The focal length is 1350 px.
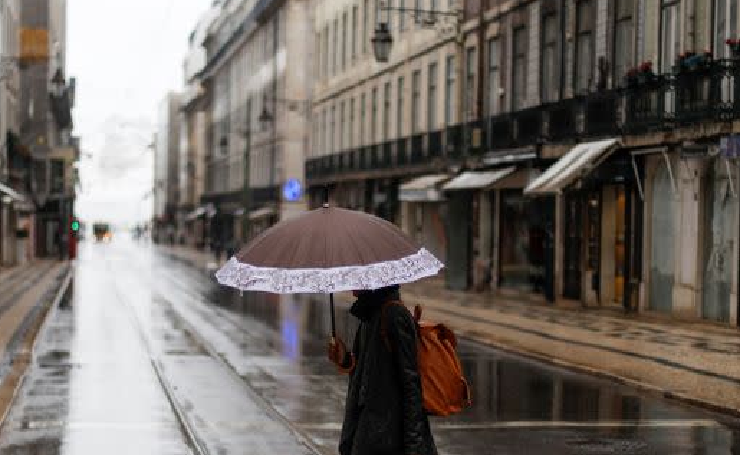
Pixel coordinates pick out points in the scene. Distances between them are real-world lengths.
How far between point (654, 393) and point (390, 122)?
36.0m

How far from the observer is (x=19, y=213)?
72082 mm

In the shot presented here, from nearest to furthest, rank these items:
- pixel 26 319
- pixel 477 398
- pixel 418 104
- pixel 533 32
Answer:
pixel 477 398
pixel 26 319
pixel 533 32
pixel 418 104

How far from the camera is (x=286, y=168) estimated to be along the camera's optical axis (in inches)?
2897

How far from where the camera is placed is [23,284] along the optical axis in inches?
1659

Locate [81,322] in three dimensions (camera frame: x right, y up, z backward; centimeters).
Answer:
(-561, -185, -2651)

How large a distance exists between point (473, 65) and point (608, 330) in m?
17.5

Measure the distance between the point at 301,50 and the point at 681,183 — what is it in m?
48.2

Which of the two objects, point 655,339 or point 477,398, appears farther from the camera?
point 655,339

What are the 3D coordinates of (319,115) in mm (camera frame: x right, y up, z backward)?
(-2388, 5338, -64853)

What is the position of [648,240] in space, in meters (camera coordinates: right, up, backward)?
(5.78, -0.27, -27.85)

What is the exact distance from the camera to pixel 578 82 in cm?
3154

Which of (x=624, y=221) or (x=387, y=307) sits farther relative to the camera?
(x=624, y=221)

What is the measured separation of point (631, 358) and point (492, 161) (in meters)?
18.4

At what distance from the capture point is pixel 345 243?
19.8ft

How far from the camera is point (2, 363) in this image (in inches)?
691

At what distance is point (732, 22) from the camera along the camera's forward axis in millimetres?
24481

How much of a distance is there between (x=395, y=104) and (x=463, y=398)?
43475mm

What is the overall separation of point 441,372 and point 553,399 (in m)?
8.78

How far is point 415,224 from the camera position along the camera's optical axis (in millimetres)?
47468

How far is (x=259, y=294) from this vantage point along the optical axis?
3759cm

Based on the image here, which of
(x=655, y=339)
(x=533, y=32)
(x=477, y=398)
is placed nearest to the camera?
(x=477, y=398)
